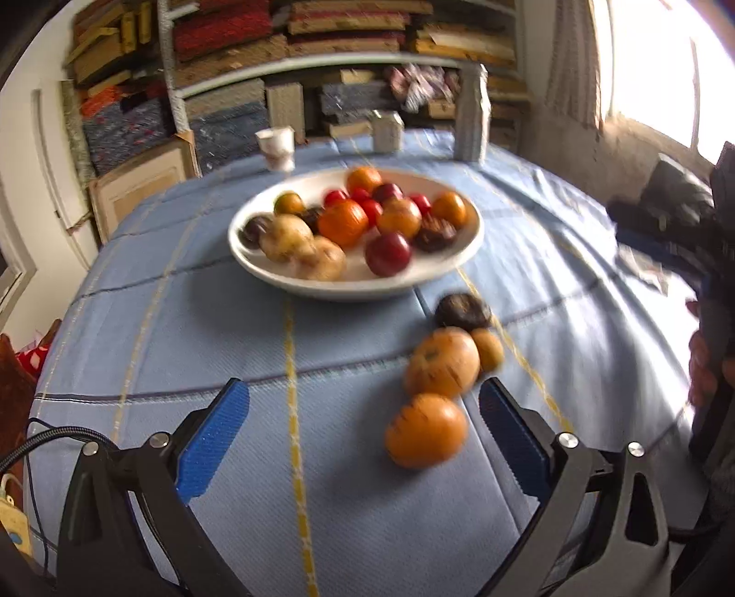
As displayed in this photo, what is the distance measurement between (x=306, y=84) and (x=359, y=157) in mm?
1042

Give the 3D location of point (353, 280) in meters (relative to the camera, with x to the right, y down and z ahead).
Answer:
(-0.008, -0.018, 0.234)

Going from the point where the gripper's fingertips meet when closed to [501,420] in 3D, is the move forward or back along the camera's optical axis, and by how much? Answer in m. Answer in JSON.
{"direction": "back", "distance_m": 0.044}

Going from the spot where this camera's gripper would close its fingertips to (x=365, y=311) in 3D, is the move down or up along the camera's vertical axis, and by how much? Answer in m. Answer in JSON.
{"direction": "up", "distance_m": 0.028}

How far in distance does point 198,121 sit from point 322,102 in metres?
0.614

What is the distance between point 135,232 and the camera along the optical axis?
37.7 cm

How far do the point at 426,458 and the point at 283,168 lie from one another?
21.65 inches

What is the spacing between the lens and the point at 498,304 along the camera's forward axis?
220 millimetres

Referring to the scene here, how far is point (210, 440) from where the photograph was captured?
0.074m

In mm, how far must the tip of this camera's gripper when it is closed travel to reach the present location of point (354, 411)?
46

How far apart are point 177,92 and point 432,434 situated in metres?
1.542

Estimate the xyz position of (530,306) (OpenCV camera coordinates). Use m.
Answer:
(0.146, 0.003, 0.215)

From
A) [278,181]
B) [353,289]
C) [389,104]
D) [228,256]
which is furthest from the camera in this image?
[389,104]

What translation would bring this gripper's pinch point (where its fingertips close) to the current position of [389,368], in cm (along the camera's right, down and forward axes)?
(1.8, 0.9, 5.4)

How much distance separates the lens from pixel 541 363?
17.3cm

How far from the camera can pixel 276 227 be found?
22.8 centimetres

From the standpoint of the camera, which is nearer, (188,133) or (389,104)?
(188,133)

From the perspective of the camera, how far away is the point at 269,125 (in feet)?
3.692

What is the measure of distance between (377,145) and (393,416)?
539 mm

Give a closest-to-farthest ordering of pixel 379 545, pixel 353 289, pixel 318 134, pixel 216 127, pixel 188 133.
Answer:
pixel 379 545 → pixel 353 289 → pixel 188 133 → pixel 216 127 → pixel 318 134

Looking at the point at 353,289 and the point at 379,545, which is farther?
the point at 353,289

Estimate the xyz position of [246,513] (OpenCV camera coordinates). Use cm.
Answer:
(-6.5, 11.8, 11.5)

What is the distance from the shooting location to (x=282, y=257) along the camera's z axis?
240 mm

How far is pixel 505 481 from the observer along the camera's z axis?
119mm

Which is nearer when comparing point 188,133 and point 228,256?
point 228,256

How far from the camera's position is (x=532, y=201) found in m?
0.345

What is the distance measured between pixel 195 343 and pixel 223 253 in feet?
0.433
